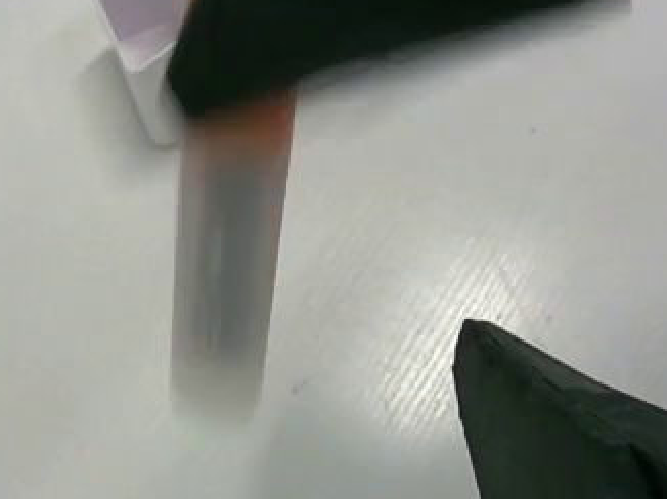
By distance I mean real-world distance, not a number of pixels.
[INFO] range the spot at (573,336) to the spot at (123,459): 227 millimeters.
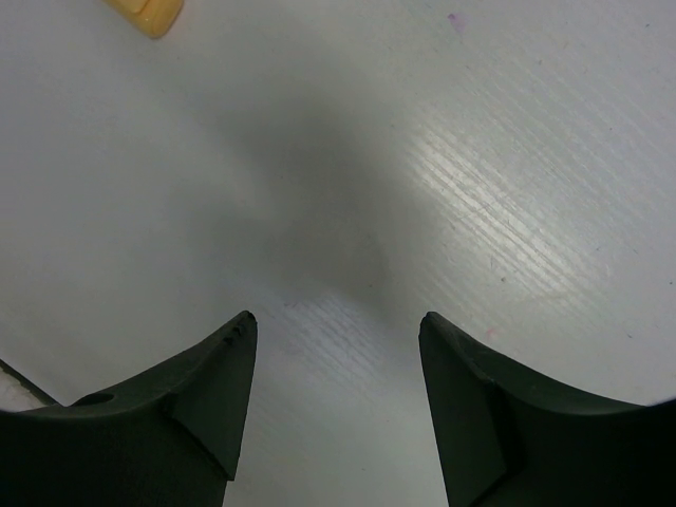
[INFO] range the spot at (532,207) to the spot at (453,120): 49 millimeters.
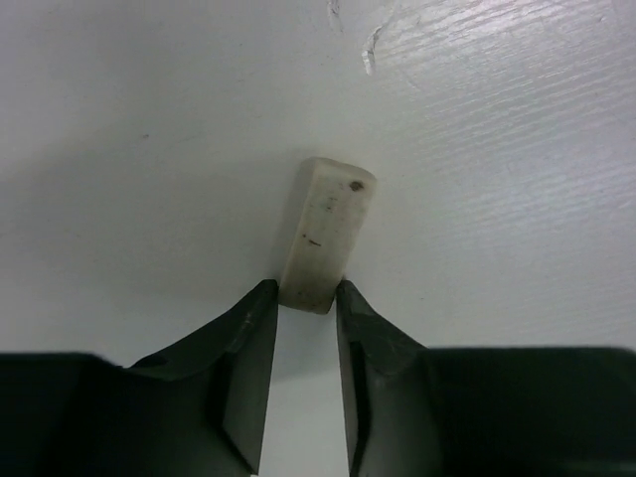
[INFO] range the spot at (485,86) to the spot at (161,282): 133 millimeters.
